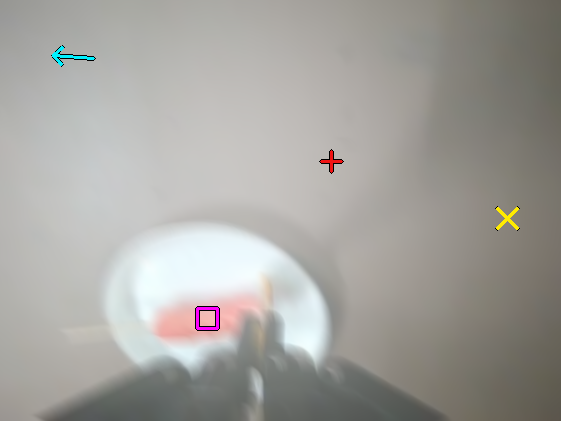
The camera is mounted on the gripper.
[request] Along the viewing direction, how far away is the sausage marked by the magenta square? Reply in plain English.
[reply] That's 10.6 in.
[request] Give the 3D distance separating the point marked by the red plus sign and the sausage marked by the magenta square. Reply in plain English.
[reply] About 6.1 in, straight-line.
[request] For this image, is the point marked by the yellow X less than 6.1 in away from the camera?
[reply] No.
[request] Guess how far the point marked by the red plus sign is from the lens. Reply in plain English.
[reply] It's 9.3 in away.
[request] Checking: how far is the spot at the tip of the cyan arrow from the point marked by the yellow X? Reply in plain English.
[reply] Roughly 13.0 in.
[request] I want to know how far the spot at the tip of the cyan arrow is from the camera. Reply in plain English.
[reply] It's about 8.7 in away.
